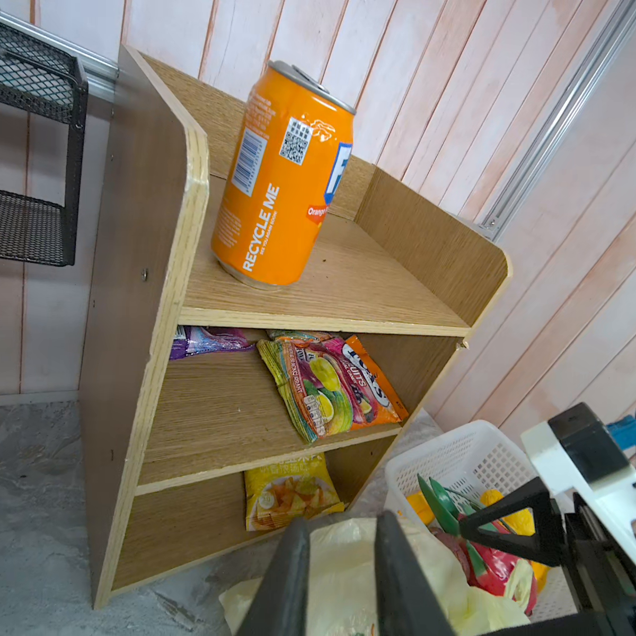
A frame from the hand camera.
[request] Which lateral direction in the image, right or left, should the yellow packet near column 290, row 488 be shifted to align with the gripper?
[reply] right
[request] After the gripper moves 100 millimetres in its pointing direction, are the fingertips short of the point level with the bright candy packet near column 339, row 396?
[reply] yes
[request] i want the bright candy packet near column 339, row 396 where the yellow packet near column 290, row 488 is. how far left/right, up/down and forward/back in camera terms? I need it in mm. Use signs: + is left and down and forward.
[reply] (65, 127, 75)
